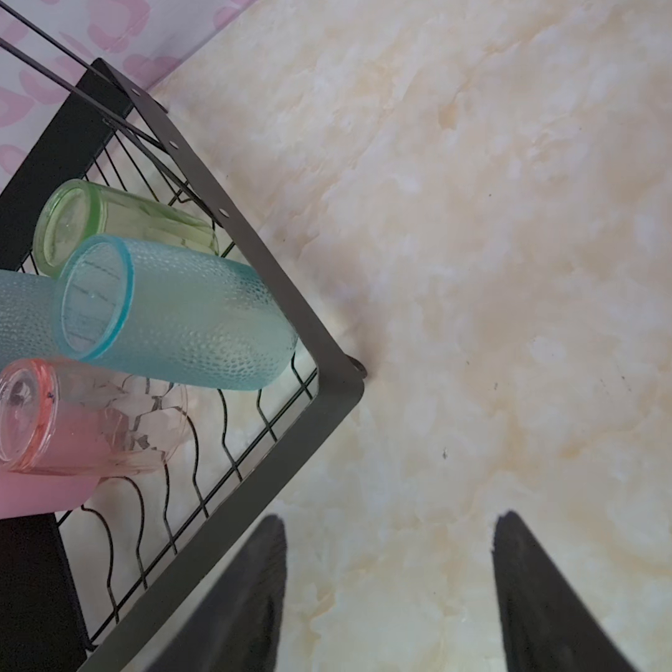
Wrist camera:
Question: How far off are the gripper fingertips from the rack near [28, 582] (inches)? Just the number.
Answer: 14.2

